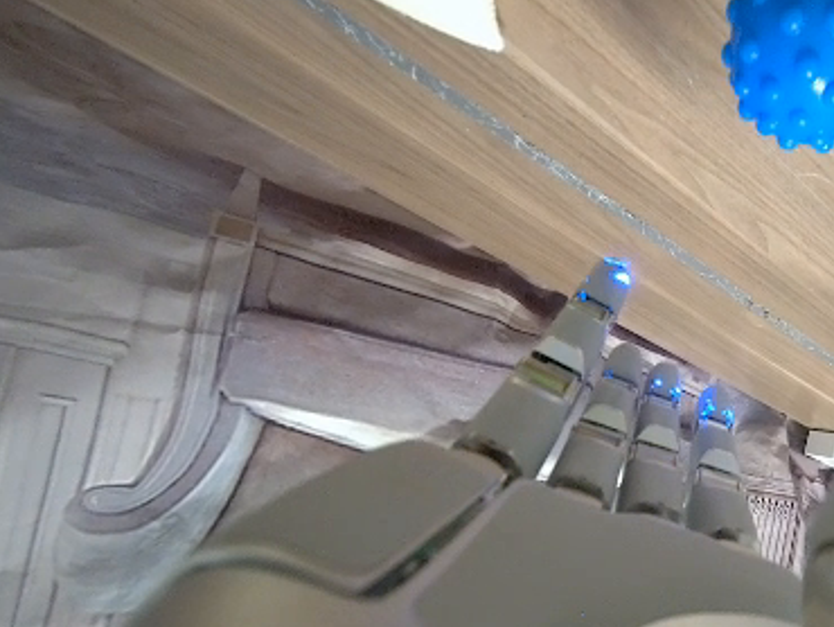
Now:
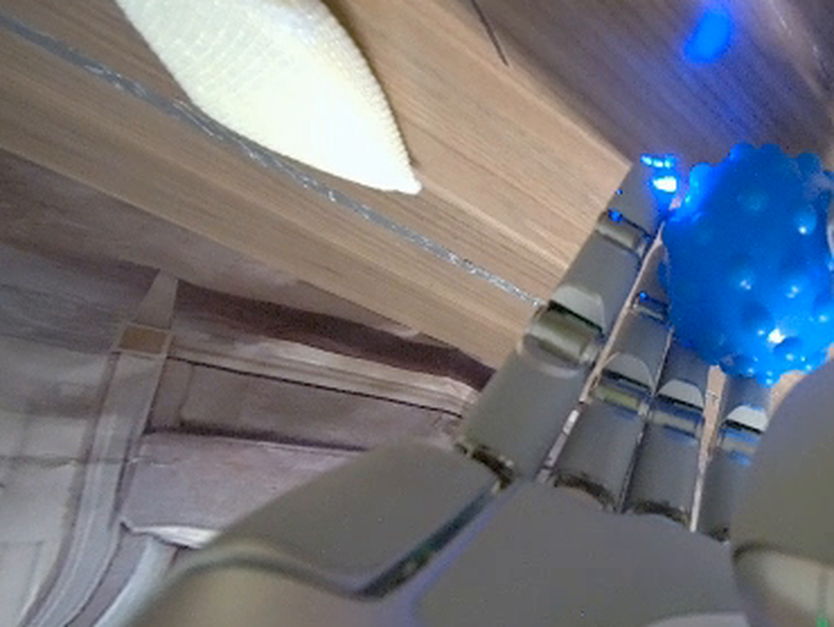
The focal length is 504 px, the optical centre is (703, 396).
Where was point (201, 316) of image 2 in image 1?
[282, 213]
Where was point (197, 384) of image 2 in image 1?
[281, 272]
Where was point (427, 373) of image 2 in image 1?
[479, 283]
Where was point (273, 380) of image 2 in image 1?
[346, 275]
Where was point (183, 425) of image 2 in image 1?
[271, 307]
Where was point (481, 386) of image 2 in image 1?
[526, 305]
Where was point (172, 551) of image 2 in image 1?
[260, 425]
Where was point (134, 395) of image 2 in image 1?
[229, 276]
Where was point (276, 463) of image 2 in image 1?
[348, 351]
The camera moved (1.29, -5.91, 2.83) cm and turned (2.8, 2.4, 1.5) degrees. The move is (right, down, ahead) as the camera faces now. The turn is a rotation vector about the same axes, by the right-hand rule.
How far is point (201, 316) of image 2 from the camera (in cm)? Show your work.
Same point in image 1: (282, 213)
Lens distortion: small, but non-square pixels can throw off triangulation
Depth by eye ~ 41.0 cm
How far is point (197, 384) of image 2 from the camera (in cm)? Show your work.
Same point in image 1: (281, 272)
Lens distortion: small, but non-square pixels can throw off triangulation
Depth by eye ~ 39.5 cm
